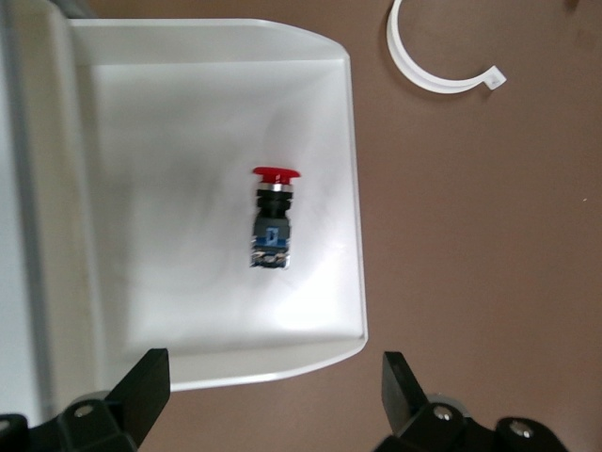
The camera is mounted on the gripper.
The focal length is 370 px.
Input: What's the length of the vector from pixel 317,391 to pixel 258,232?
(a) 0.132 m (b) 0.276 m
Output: b
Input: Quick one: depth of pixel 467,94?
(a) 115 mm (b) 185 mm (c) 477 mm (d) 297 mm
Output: c
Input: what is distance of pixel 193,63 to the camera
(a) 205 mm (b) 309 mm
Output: b
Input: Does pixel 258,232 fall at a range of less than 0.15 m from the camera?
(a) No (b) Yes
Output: a
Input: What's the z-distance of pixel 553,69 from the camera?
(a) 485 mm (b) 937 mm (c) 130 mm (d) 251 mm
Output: a
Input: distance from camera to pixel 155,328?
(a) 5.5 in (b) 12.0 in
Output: b
